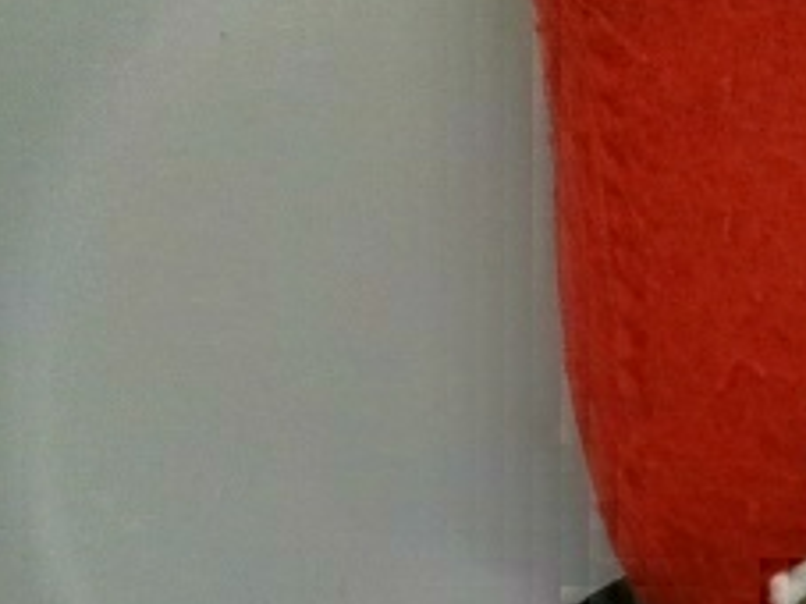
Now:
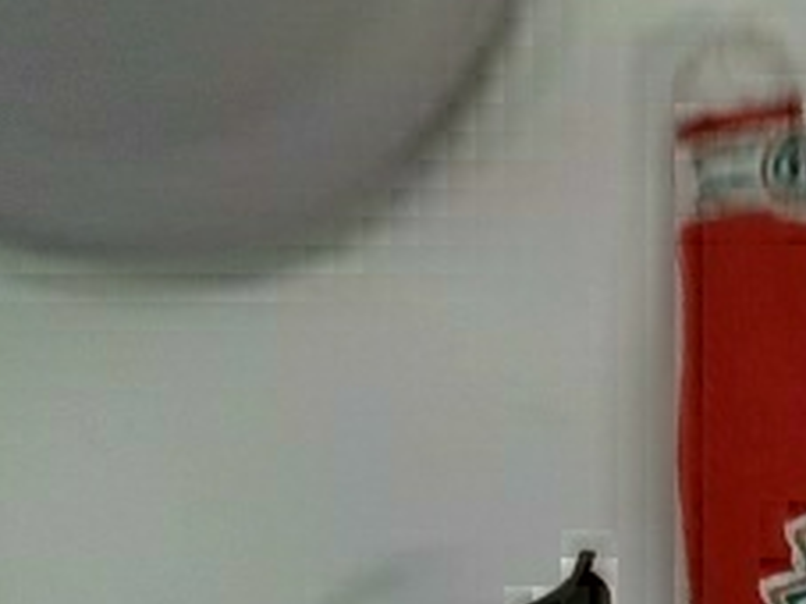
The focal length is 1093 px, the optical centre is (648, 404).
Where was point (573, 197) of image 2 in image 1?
out of view
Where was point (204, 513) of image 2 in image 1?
out of view
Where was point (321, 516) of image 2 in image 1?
out of view
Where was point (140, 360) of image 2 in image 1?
out of view
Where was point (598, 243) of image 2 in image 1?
out of view
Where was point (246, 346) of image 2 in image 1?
out of view
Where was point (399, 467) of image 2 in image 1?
out of view
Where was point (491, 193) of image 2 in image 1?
out of view
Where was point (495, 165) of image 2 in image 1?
out of view
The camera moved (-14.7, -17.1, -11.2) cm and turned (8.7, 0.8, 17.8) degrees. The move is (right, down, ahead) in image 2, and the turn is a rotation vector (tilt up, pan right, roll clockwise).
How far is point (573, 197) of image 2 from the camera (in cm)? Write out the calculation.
Same point in image 1: out of view, so can't triangulate
Depth: about 29.5 cm
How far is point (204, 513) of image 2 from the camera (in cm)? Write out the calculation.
Same point in image 1: out of view, so can't triangulate
Depth: about 29.5 cm
